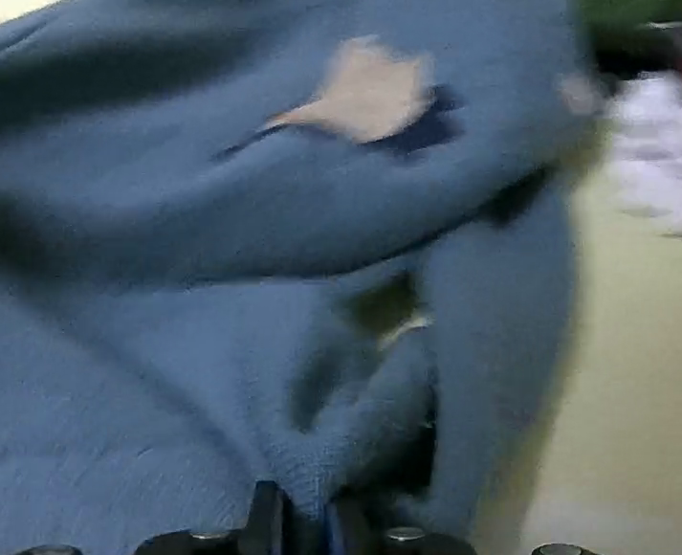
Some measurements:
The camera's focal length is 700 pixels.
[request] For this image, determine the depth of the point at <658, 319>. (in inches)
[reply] Measured from the camera, the point at <658, 319> is 11.5 inches away.
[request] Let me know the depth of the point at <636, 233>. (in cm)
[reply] From where the picture was taken, the point at <636, 233> is about 32.8 centimetres away.
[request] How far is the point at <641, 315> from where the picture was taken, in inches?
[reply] Seen from the camera, the point at <641, 315> lies at a depth of 11.5 inches.
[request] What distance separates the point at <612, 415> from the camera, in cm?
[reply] The distance from the camera to the point at <612, 415> is 25.8 centimetres.
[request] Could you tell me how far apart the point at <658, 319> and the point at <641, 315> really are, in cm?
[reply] The vector from the point at <658, 319> to the point at <641, 315> has a length of 0.9 centimetres.
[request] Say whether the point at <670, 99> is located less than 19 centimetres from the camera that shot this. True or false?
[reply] False.
